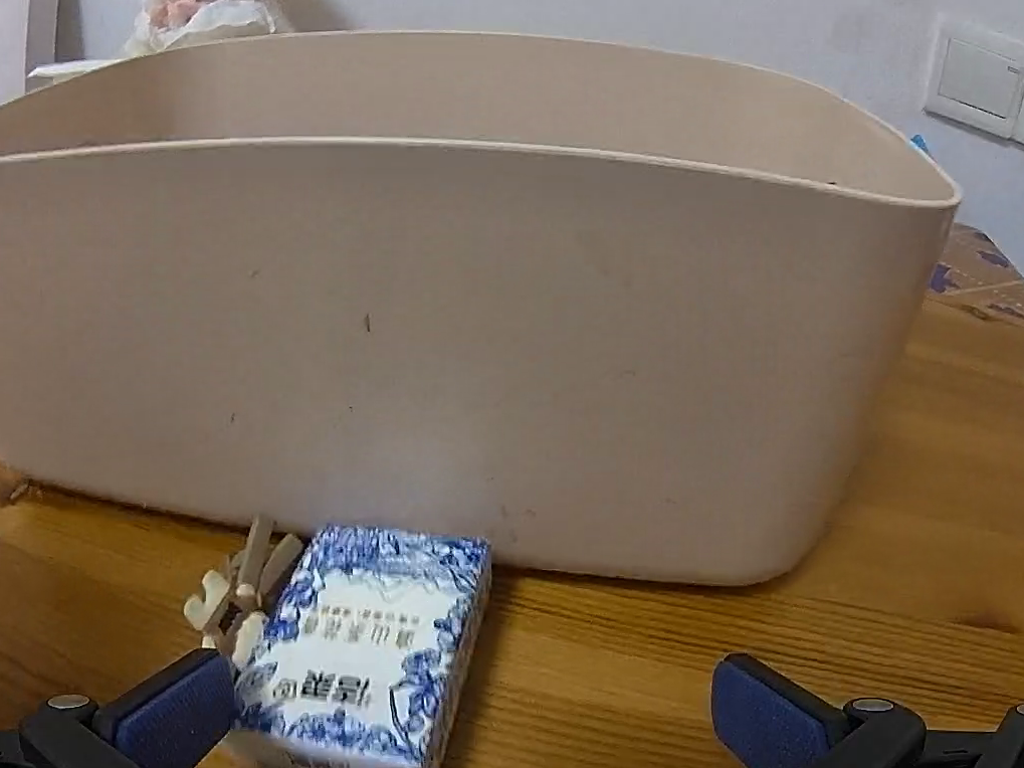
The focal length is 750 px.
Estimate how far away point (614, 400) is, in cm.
15.2
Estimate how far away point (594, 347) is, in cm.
14.4
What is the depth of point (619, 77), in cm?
27.9
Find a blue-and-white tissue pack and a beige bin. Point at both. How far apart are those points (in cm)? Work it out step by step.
Blue-and-white tissue pack: pixel (350, 682), depth: about 15.2 cm
Beige bin: pixel (579, 305), depth: about 13.8 cm
Offset in the image plane: about 8.8 cm
Depth offset = 15.2 - 13.8 = 1.4 cm
Total distance = sqrt(offset in the image plane^2 + depth offset^2) = sqrt(8.8^2 + 1.4^2) = 8.9 cm
